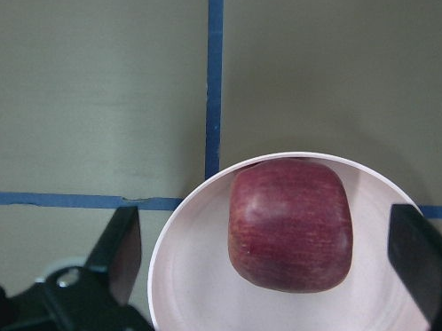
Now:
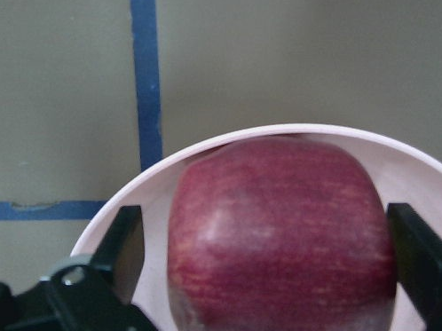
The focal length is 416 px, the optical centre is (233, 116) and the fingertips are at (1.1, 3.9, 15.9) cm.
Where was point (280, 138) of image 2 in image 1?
[292, 159]
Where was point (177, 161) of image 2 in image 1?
[230, 171]
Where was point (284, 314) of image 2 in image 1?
[291, 245]
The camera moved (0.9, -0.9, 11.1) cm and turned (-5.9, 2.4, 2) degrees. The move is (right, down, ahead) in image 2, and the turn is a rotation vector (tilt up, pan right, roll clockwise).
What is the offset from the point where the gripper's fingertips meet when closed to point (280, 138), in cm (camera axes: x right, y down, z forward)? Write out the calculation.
Same point in image 1: (292, 159)
Lens distortion: small
With the camera's turn undone = (292, 159) rotated by (5.9, -2.4, -2) degrees = (275, 114)
Disparity in y = 114 - 138 = -24 px
Pixels from centre = 114 - 116 = -2 px
Depth = (focal length · move down - pixels from centre · move ahead) / disparity = (416 · (-0.9) - (-2) · 11.1) / (-24) = (-374.4 - (-22.2)) / (-24) = -352.2 / (-24) = 14.7 cm
Right of the camera = (x - centre x) · depth / focal length = (280 - 233) · 14.7 / 416 = 1.7 cm
Down from the camera = (y - centre y) · depth / focal length = (138 - 116) · 14.7 / 416 = 0.8 cm
Offset = (right, down, depth) - fingertips = (1.7, 0.8, 14.7) - (1.1, 3.9, 15.9) = (0.6, -3.1, -1.2) cm
Between the fingers? no
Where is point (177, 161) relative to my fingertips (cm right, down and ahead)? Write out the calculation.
Same point in image 1: (230, 171)
Lens distortion: small
With the camera's turn undone = (230, 171) rotated by (5.9, -2.4, -2) degrees = (214, 128)
Disparity in x = 214 - 177 = 37 px
Pixels from centre = 214 - 233 = -19 px
Depth = (focal length · move right - pixels from centre · move ahead) / disparity = (416 · 0.9 - (-19) · 11.1) / 37 = (374.4 - (-210.9)) / 37 = 585.3 / 37 = 15.8 cm
Right of the camera = (x - centre x) · depth / focal length = (177 - 233) · 15.8 / 416 = -2.1 cm
Down from the camera = (y - centre y) · depth / focal length = (161 - 116) · 15.8 / 416 = 1.7 cm
Offset = (right, down, depth) - fingertips = (-2.1, 1.7, 15.8) - (1.1, 3.9, 15.9) = (-3.2, -2.2, -0.1) cm
Between the fingers? no
